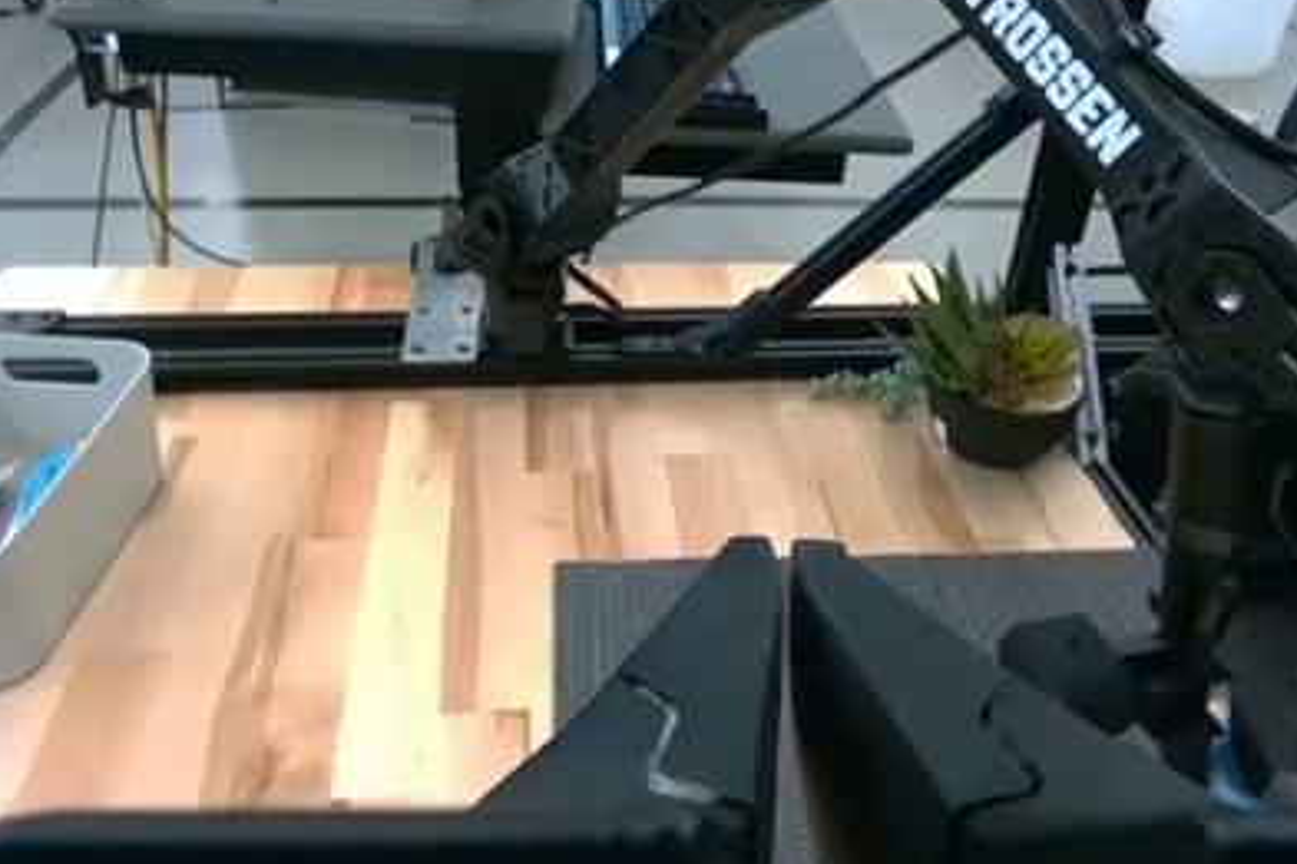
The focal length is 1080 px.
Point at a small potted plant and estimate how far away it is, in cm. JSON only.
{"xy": [994, 359], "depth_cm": 66.7}
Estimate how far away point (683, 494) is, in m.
0.652
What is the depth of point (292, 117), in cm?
338.2
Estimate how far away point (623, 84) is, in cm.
56.7
